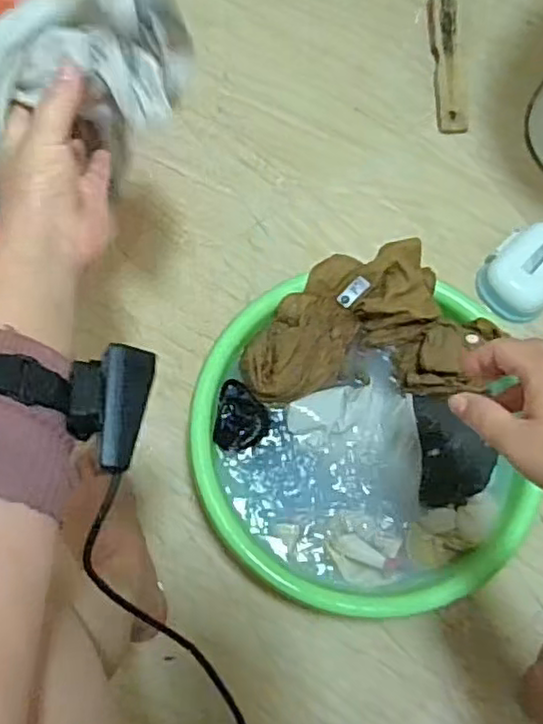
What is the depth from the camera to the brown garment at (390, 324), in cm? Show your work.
Opposite edges: (248, 345), (503, 334)
Physical span parallel to the image plane ≈ 27.7 cm
Span in the image = √((503 − 248)² + (345 − 334)²) = 255 px
Focal length ≈ 670 px
Distance = focal length × physical span ÷ span in the image = 670 × 27.7 ÷ 255 = 72.8 cm
